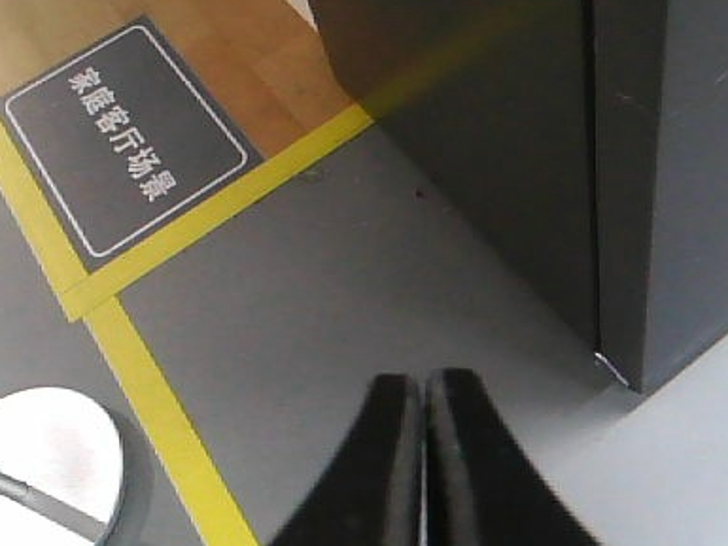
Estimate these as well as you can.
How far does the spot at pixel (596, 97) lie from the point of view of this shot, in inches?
27.4 inches.
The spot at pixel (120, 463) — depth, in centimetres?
121.2 centimetres.
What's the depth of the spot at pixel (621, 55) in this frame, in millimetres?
630 millimetres.
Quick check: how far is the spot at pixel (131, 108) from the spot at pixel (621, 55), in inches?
42.2 inches.
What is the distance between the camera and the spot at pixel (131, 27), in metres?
1.627 metres.
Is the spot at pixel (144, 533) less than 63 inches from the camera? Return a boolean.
True
